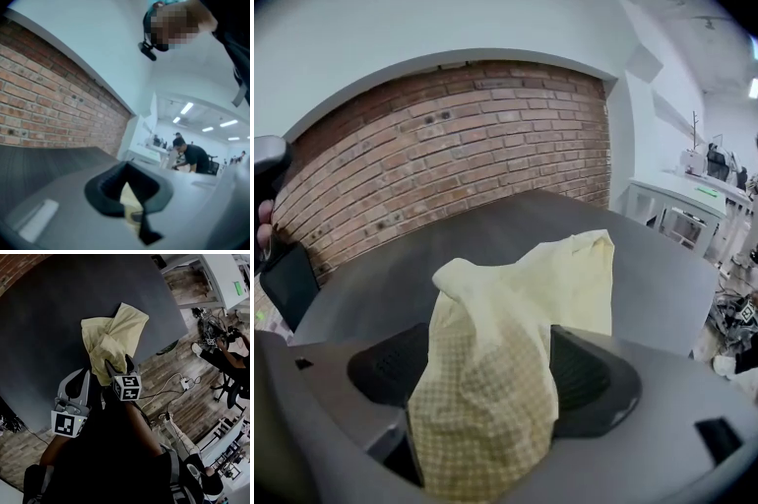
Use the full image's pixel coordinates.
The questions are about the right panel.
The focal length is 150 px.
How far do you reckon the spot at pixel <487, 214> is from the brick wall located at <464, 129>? 38.4 cm
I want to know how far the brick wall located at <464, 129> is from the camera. 50.8 cm
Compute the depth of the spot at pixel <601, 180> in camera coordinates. 92.9 cm
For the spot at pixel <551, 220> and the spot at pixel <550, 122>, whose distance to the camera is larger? The spot at pixel <550, 122>
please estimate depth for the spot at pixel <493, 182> 67.2 cm
